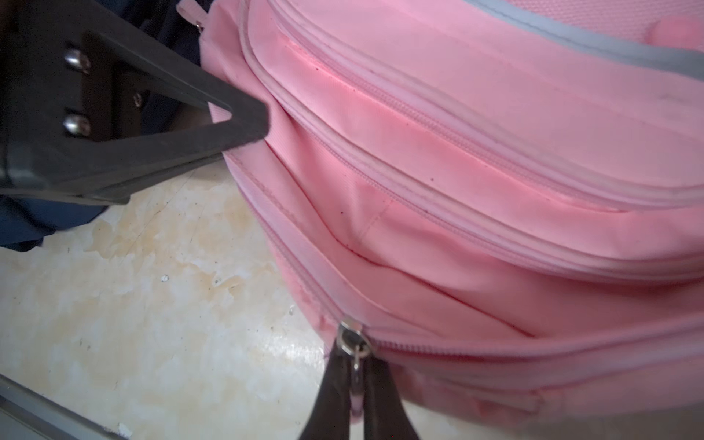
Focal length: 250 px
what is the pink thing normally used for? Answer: carrying and storing belongings
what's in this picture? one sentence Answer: A close-up of a black gripper at the zipper of a pink bag resting on a light marbled surface.
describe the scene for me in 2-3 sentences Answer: A pink fabric bag with several zippers lies on a pale, glossy surface with tan marbling. Black gripper parts come in from the left and the bottom, with the lower one right at a zipper on the bag. Some dark blue fabric is visible at the left behind the gripper.
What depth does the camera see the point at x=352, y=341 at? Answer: 0.085m
